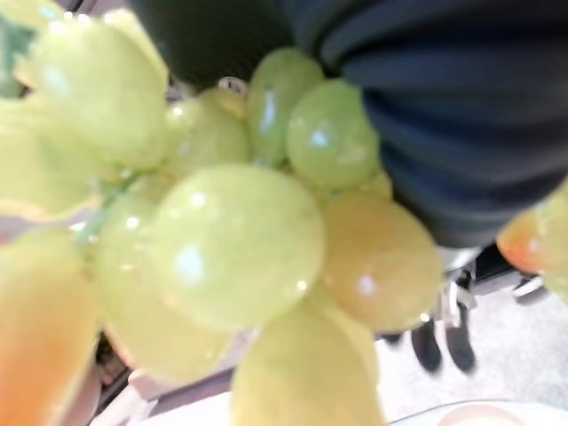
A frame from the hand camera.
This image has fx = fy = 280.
depth of the spot at (x=264, y=27)
5.8 centimetres
Which one's nearer, the spot at (x=252, y=287) or the spot at (x=75, y=138)?
the spot at (x=252, y=287)
I'm wondering how far the spot at (x=68, y=211) is from the spot at (x=264, y=27).
7.0 centimetres
Guess how far the spot at (x=168, y=185) is from the lens.
7.4 centimetres
